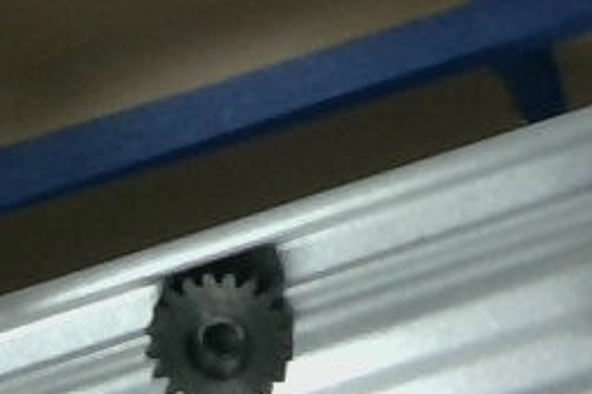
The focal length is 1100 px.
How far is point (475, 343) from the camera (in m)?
0.170
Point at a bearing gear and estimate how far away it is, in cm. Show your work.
Location: (222, 333)
Endpoints: (149, 345), (291, 345)
Span in the image = 291 − 149 = 142 px
Real span ≈ 2.0 cm
Depth = focal length × real span / span in the image = 1100 × 2.0 / 142 = 15.5 cm
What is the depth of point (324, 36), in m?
0.166
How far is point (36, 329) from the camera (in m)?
0.170
